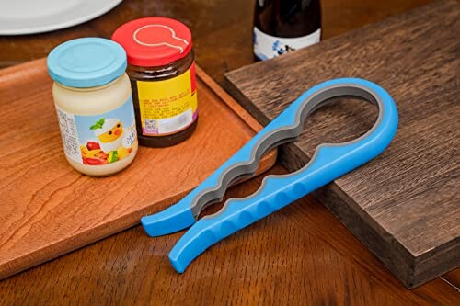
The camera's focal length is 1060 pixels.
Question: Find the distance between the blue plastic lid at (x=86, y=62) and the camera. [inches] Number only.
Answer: 33.9

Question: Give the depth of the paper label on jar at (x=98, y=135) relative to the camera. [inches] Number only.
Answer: 34.6

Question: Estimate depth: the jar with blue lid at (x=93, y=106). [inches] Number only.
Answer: 33.9

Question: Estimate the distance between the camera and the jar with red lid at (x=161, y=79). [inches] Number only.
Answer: 35.5

